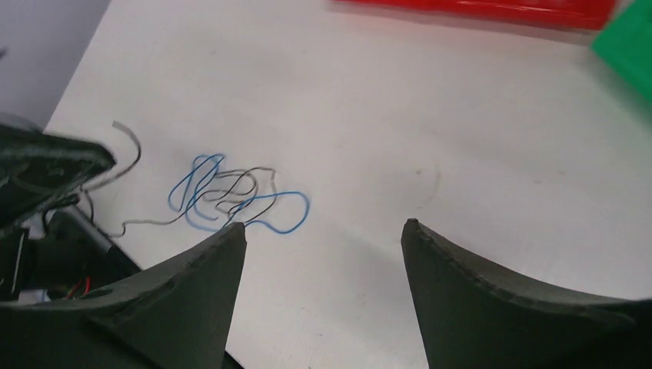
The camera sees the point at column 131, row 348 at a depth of 6.1 centimeters.
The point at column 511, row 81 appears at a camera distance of 26.7 centimeters.
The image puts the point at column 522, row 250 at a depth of 23.9 centimeters.
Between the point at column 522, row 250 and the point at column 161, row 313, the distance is 24.7 centimeters.
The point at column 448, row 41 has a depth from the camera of 29.6 centimeters.
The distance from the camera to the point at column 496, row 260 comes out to 24.4 centimeters.
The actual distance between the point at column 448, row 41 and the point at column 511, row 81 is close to 6.7 centimeters.
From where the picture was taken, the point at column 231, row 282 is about 12.4 centimeters away.
